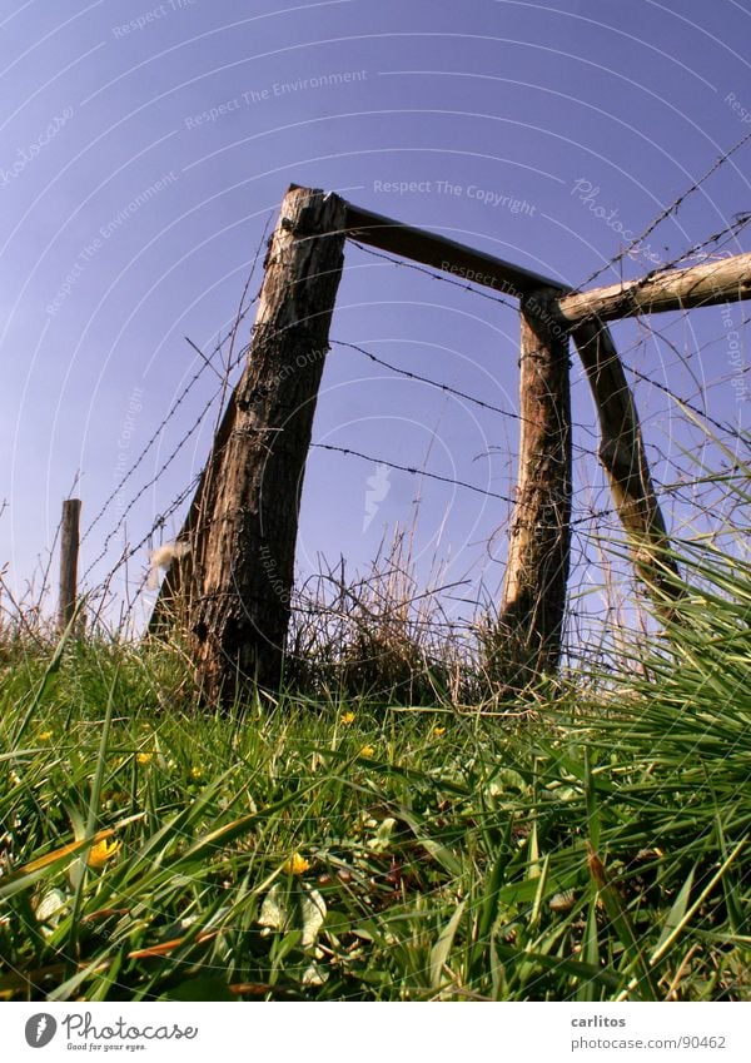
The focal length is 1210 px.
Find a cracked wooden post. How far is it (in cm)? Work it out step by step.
Pixel: (260, 463)
Edge pixels: (208, 696), (317, 189)
Size in the image = √((317 − 208)² + (696 − 189)²) = 519 px
Actual size ≈ 125.8 cm
Distance = focal length × actual size ÷ size in the image = 1210 × 125.8 ÷ 519 = 293.3 cm
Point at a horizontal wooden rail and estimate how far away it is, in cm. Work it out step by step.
Pixel: (443, 253)
Edge pixels: (346, 220), (566, 291)
Size in the image = √((566 − 346)² + (291 − 220)²) = 231 px
Actual size ≈ 63.9 cm
Distance = focal length × actual size ÷ size in the image = 1210 × 63.9 ÷ 231 = 334.7 cm
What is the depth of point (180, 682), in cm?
281.8
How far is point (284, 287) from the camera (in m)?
3.01
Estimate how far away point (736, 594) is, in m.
1.89
